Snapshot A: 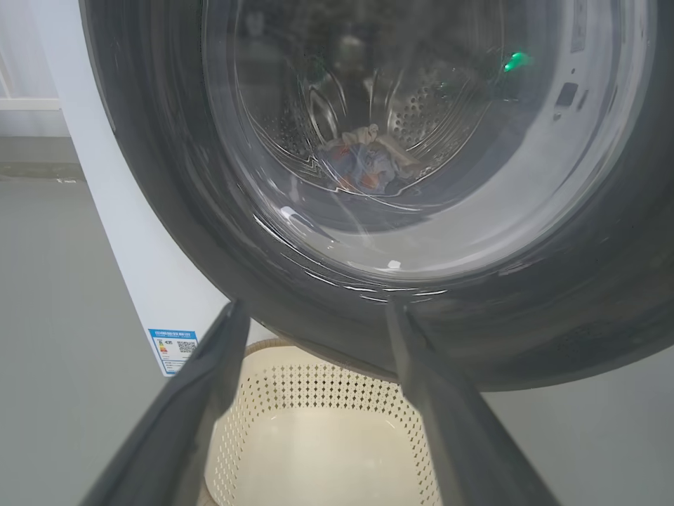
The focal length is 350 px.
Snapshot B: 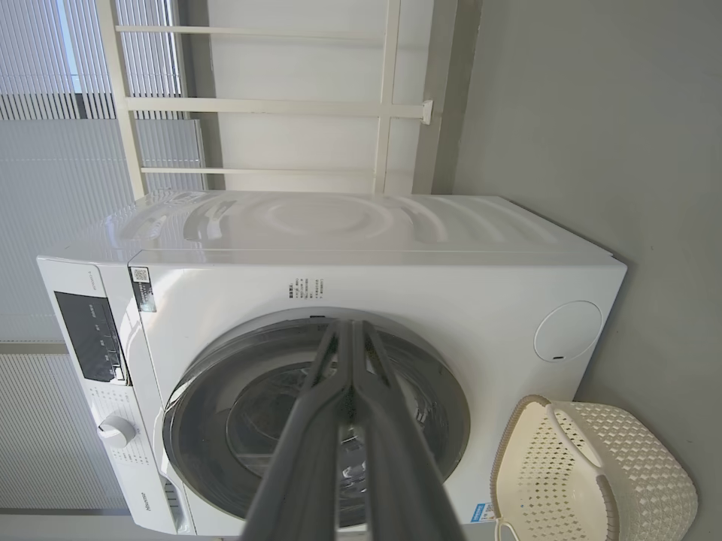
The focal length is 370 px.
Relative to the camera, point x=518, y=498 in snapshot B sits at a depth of 62.0cm.
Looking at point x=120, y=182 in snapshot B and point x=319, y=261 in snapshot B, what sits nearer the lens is point x=319, y=261 in snapshot B.
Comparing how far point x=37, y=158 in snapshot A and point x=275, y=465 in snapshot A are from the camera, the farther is point x=37, y=158 in snapshot A.
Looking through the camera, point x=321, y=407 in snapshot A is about 52.0cm away.
